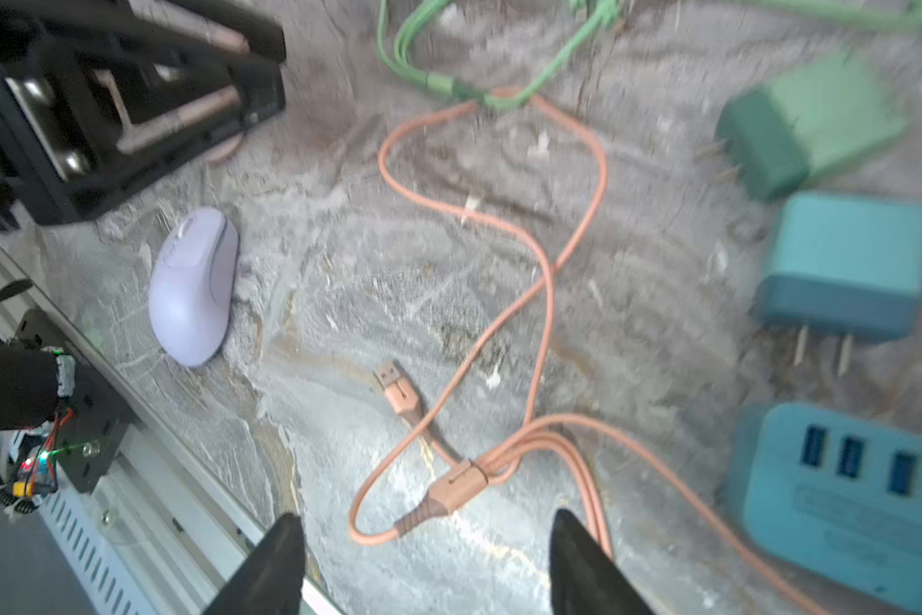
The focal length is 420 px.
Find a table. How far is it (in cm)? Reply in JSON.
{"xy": [347, 261], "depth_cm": 28.5}
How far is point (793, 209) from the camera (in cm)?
17.0
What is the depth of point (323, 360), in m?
0.28
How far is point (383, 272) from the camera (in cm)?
27.2
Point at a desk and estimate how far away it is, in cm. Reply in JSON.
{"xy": [502, 551], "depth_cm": 21.0}
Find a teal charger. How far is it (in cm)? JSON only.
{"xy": [845, 268], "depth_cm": 15.7}
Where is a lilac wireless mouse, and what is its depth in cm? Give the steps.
Pixel: (194, 289)
Edges: (180, 365), (202, 207)
Span in the image = √((202 − 180)² + (365 − 207)²) = 160 px
True span ≈ 11.2 cm
Depth = focal length × true span / span in the image = 420 × 11.2 / 160 = 29.4 cm
